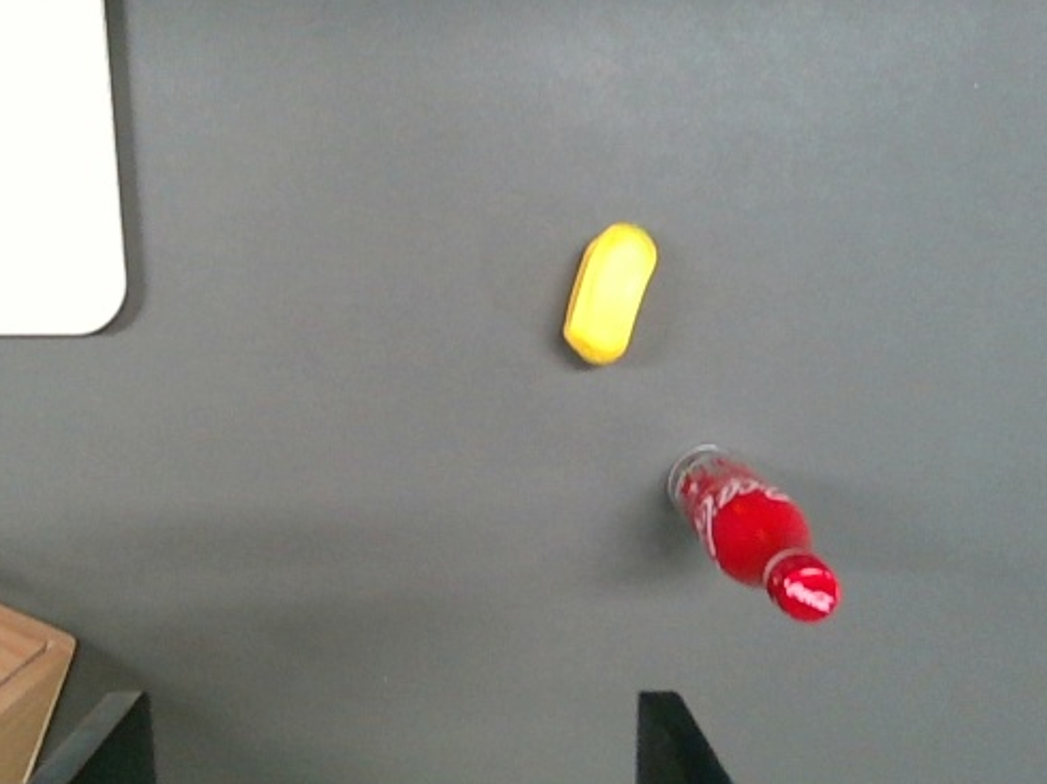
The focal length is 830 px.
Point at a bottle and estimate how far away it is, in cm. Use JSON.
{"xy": [753, 530], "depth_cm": 40.7}
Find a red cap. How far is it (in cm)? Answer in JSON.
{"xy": [800, 584], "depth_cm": 36.1}
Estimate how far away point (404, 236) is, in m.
0.52
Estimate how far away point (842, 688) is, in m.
0.57
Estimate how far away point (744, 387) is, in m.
0.53
